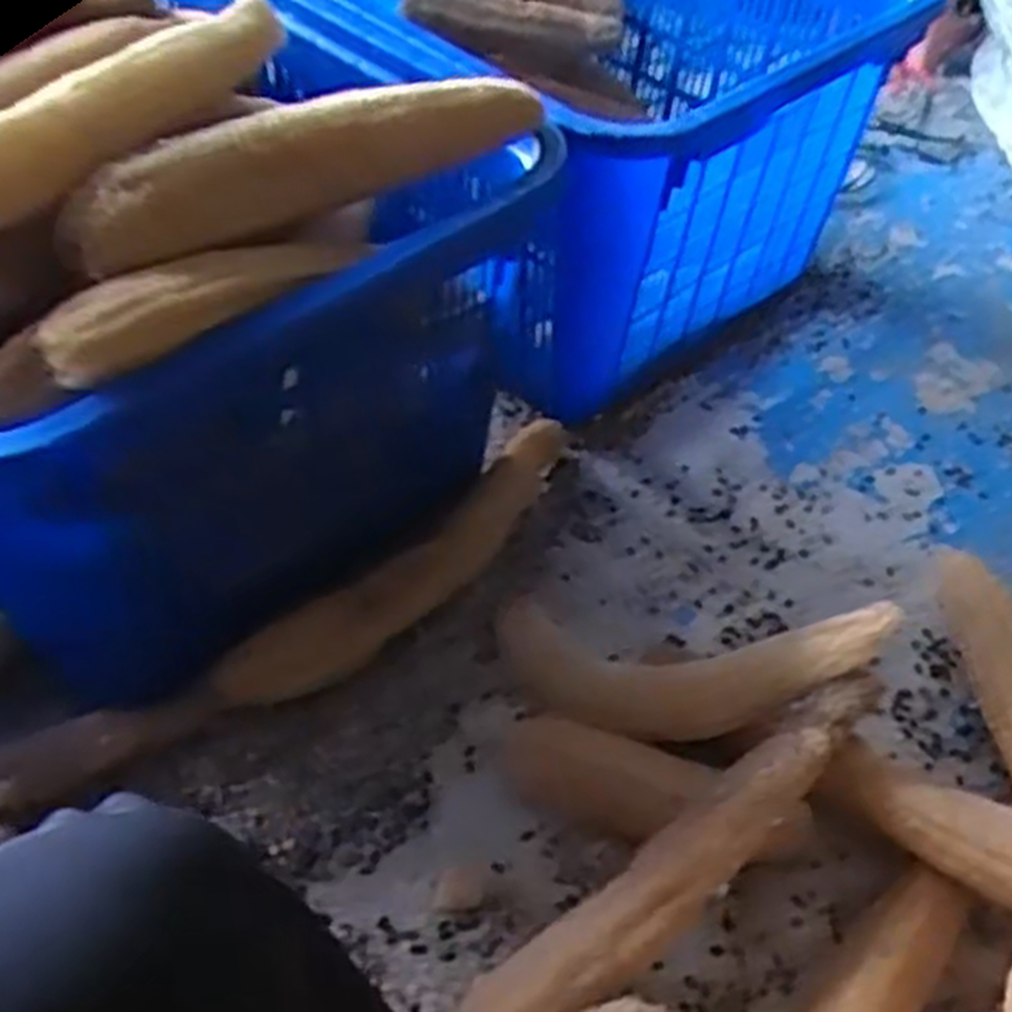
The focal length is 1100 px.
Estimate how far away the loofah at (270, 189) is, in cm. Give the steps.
Opposite edges: (55, 242), (534, 93)
Physical span ≈ 37.3 cm
Span in the image = sqrt((534 - 55)^2 + (242 - 93)^2) = 502 px
Distance = focal length * physical span / span in the image = 1100 * 37.3 / 502 = 81.7 cm
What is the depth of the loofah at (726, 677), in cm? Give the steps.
Opposite edges: (496, 623), (898, 626)
Physical span ≈ 34.1 cm
Span in the image = sqrt((898 - 496)^2 + (626 - 623)^2) = 402 px
Distance = focal length * physical span / span in the image = 1100 * 34.1 / 402 = 93.3 cm
